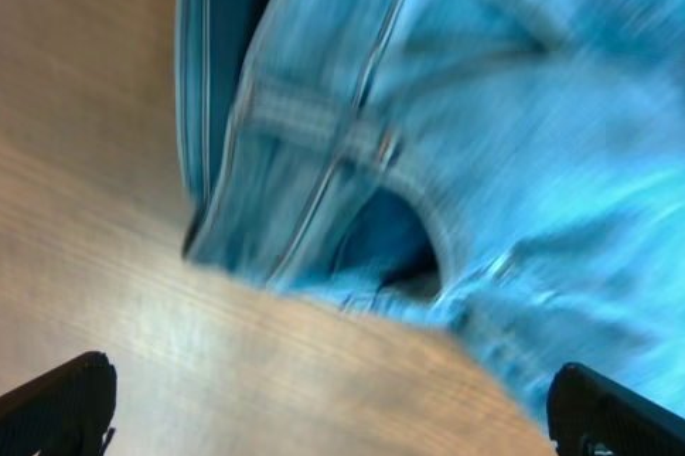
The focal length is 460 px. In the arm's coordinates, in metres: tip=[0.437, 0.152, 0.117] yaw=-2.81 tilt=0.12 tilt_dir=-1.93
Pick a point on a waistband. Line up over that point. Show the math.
Waistband: pixel (306, 116)
Spot straight below the gripper: (312, 197)
Offset right in the picture ~ -0.003 m
Offset up in the picture ~ 0.036 m
Picture right, in the arm's axes = (cos(yaw), sin(yaw)) = (cos(-2.81), sin(-2.81)) = (-0.946, -0.326)
Picture up, in the arm's axes = (-sin(yaw), cos(yaw)) = (0.326, -0.946)
Move = offset right * picture right + offset up * picture up = -0.003 * (-0.946, -0.326) + 0.036 * (0.326, -0.946) = (0.015, -0.033) m
Target = tip + move = (0.437, 0.152) + (0.015, -0.033) = (0.452, 0.119) m
Distance to move = sqrt(0.015**2 + (-0.033)**2) = 0.036 m
Lined up already (within 0.02 m)? 0.036 >= 0.02, so no
